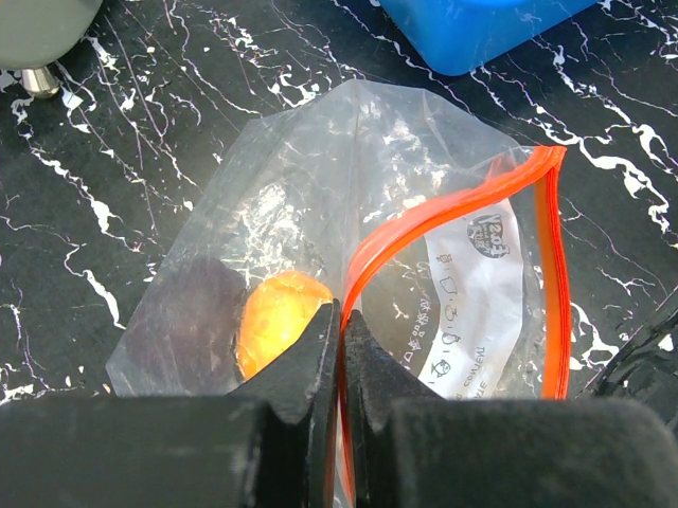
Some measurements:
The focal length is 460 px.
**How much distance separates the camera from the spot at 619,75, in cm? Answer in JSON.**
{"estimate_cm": 39.5}

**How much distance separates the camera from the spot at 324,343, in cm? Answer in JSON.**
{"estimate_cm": 10.7}

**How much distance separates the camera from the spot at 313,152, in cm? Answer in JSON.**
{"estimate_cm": 37.5}

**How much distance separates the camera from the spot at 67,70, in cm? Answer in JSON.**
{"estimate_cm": 39.6}

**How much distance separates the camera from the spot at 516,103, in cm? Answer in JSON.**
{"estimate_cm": 38.7}

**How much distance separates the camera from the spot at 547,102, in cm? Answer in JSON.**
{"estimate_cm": 38.8}

